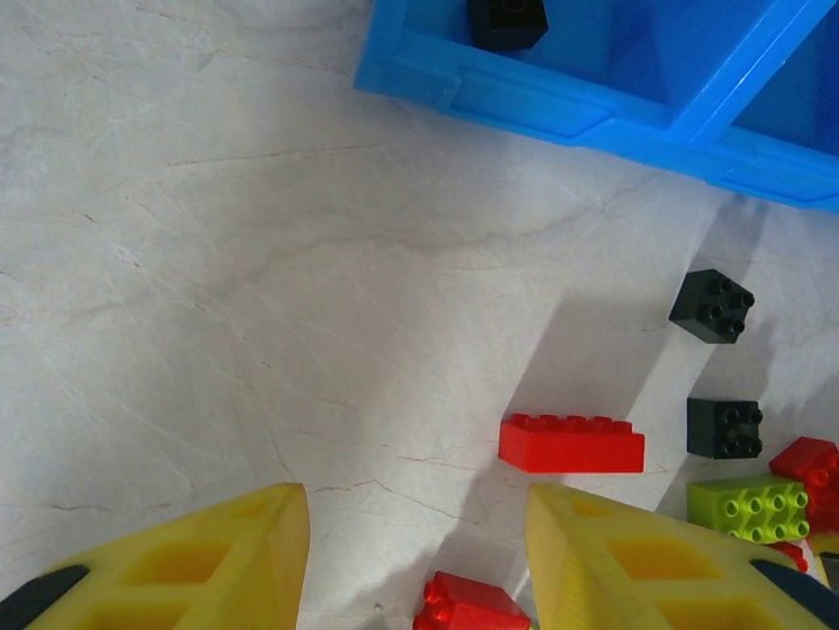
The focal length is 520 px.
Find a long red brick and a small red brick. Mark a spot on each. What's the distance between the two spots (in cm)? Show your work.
Long red brick: pixel (573, 442), depth ≈ 24.1 cm
Small red brick: pixel (472, 608), depth ≈ 22.5 cm
Gap across the image ≈ 8.5 cm
Depth gap = 24.1 − 22.5 = 1.6 cm
Distance = √(gap across the image² + depth gap²) = √(8.5² + 1.6²) = 8.6 cm
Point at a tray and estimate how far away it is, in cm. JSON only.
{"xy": [590, 92], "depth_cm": 22.6}
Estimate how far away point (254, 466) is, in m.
0.23
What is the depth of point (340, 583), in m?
0.24
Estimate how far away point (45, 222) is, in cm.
21.8
